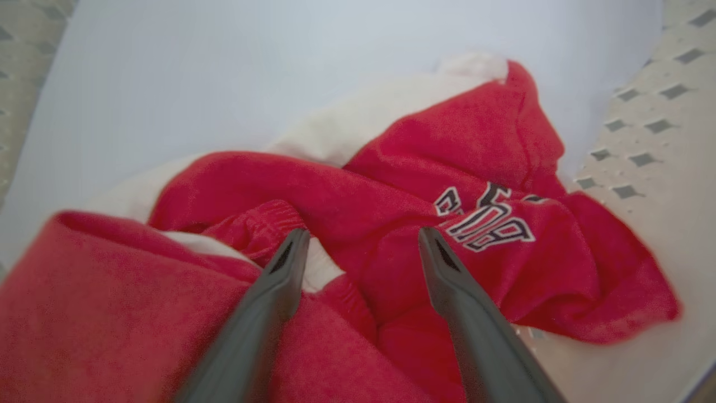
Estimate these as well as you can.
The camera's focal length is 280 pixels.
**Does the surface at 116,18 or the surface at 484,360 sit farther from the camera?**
the surface at 116,18

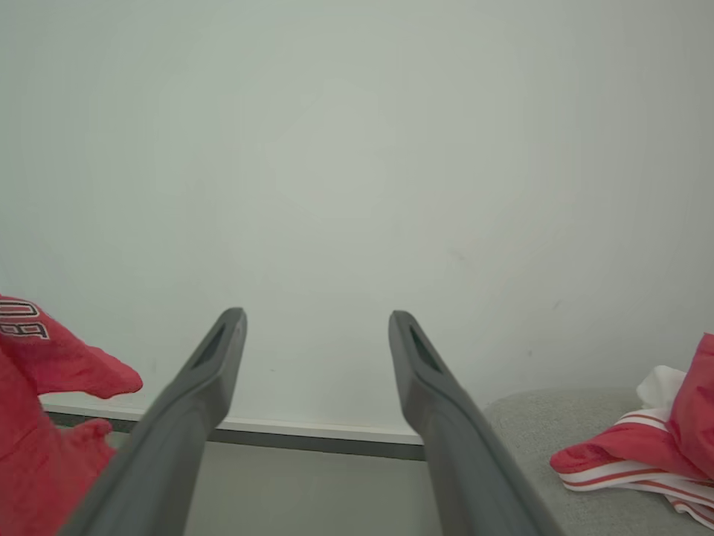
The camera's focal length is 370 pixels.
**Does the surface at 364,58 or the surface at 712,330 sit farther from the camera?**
the surface at 712,330

